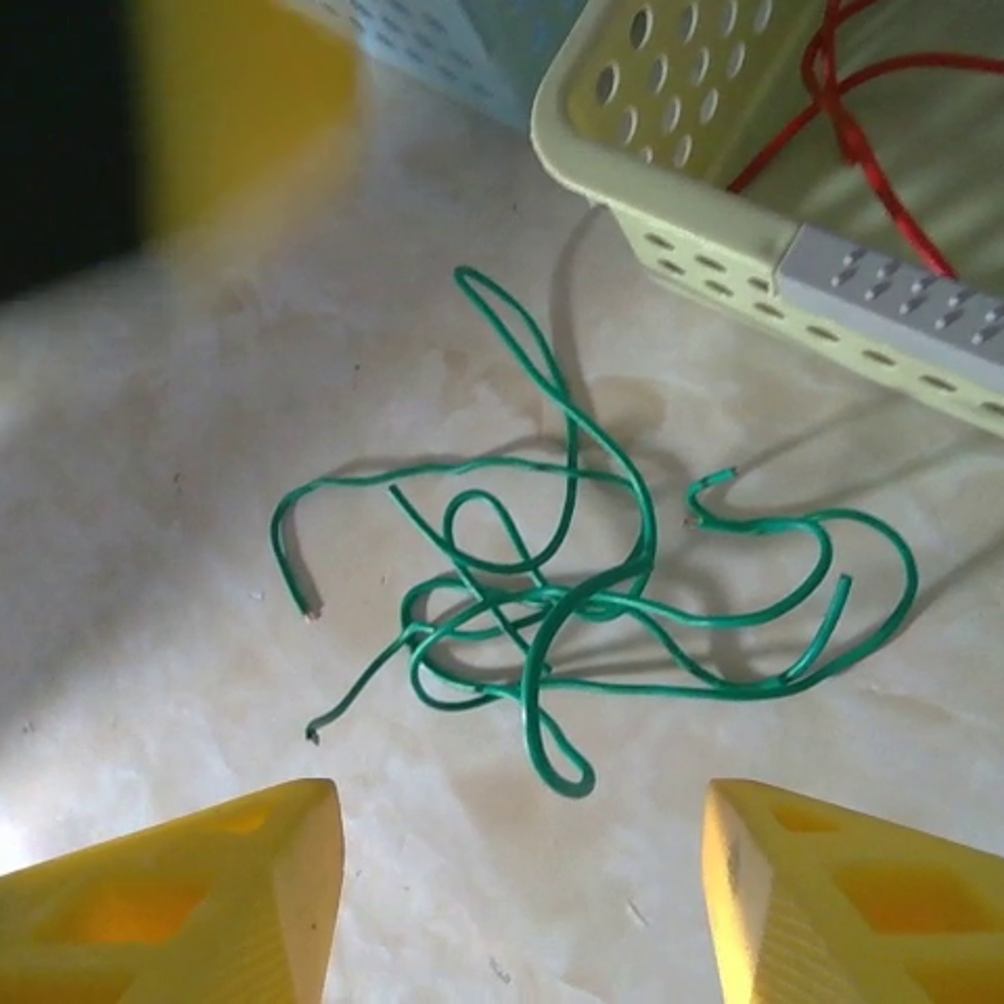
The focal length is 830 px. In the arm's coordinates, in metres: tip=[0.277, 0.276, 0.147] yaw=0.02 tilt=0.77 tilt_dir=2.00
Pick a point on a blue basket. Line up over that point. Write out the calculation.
Blue basket: at (482, 51)
Where the gripper would land: (701, 758)
Offset right in the picture ≈ -0.039 m
Offset up in the picture ≈ 0.186 m
Picture right, in the arm's axes = (cos(yaw), sin(yaw)) = (cos(0.02), sin(0.02)) = (1.000, 0.020)
Picture up, in the arm's axes = (-sin(yaw), cos(yaw)) = (-0.020, 1.000)
Move = offset right · picture right + offset up · picture up = -0.039 · (1.000, 0.020) + 0.186 · (-0.020, 1.000) = (-0.043, 0.185) m
New position = tip + move = (0.277, 0.276) + (-0.043, 0.185) = (0.234, 0.461) m
Length of the move = √((-0.043)² + 0.185²) = 0.190 m
Already lined up (within 0.02 m)? 0.190 ≥ 0.02, so no
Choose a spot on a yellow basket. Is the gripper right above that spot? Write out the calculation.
Yellow basket: at (664, 93)
Where the gripper would land: (701, 758)
Offset right in the picture ≈ 0.008 m (measured in the arm's xy plane; from this camera angle, the point appears left of the landing spot)
Offset up in the picture ≈ 0.161 m
Picture right, in the arm's axes = (cos(yaw), sin(yaw)) = (cos(0.02), sin(0.02)) = (1.000, 0.020)
Picture up, in the arm's axes = (-sin(yaw), cos(yaw)) = (-0.020, 1.000)
Move = offset right · picture right + offset up · picture up = 0.008 · (1.000, 0.020) + 0.161 · (-0.020, 1.000) = (0.005, 0.161) m
New position = tip + move = (0.277, 0.276) + (0.005, 0.161) = (0.282, 0.437) m
Length of the move = √(0.005² + 0.161²) = 0.161 m
Lined up (within 0.02 m)? 0.161 ≥ 0.02, so no
